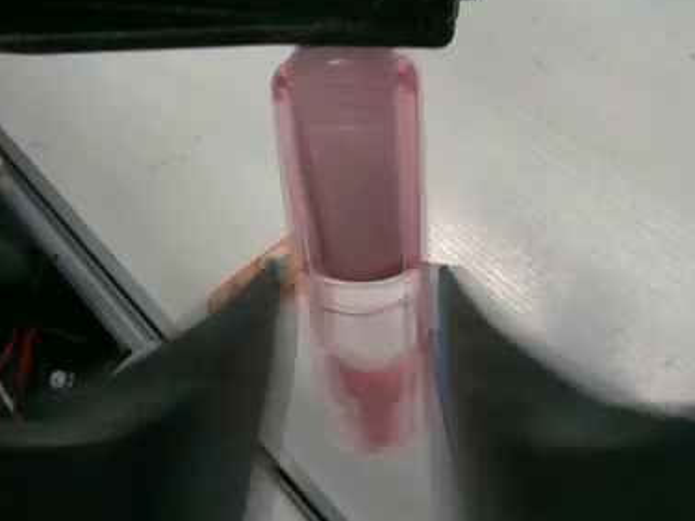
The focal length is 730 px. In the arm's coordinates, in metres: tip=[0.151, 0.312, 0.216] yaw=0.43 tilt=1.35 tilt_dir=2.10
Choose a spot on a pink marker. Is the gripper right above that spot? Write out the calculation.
Pink marker: pixel (345, 102)
Spot straight below the gripper: (356, 282)
Error right in the image ≈ 0.013 m
Error up in the image ≈ 0.021 m
Image right, in the arm's axes = (cos(yaw), sin(yaw)) = (cos(0.43), sin(0.43)) = (0.909, 0.417)
Image up, in the arm's axes = (-sin(yaw), cos(yaw)) = (-0.417, 0.909)
Move = error right × image right + error up × image up = 0.013 × (0.909, 0.417) + 0.021 × (-0.417, 0.909) = (0.003, 0.025) m
Target = tip + move = (0.151, 0.312) + (0.003, 0.025) = (0.154, 0.337) m
Length of the move = √(0.003² + 0.025²) = 0.025 m
Lined up (within 0.02 m)? 0.025 ≥ 0.02, so no
